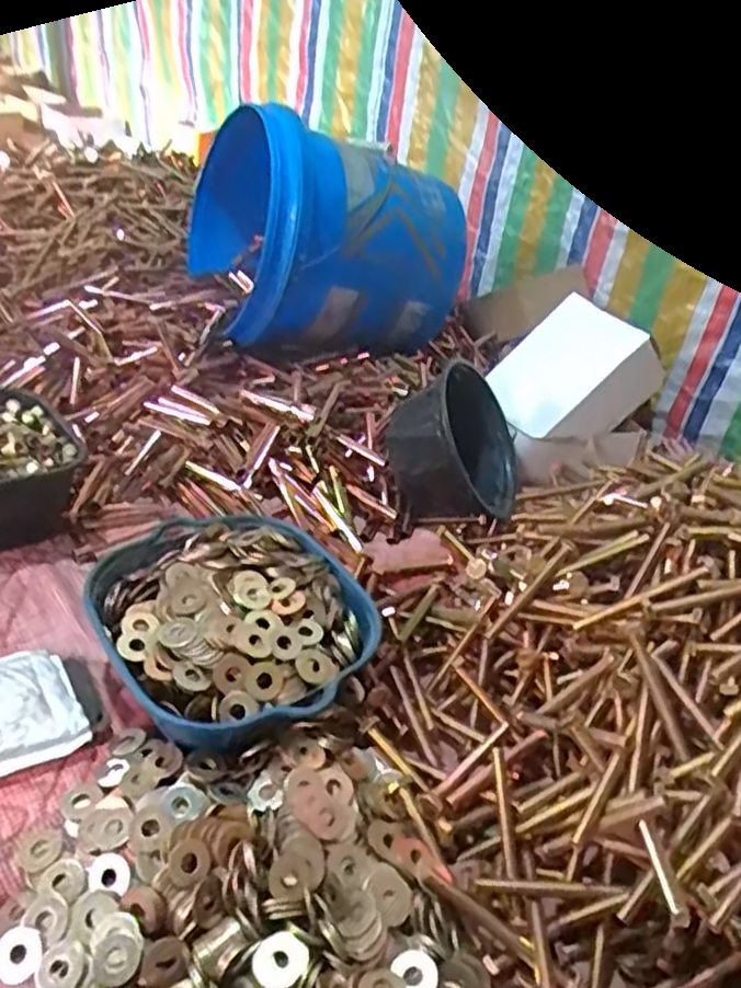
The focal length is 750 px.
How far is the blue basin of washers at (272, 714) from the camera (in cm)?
55.2
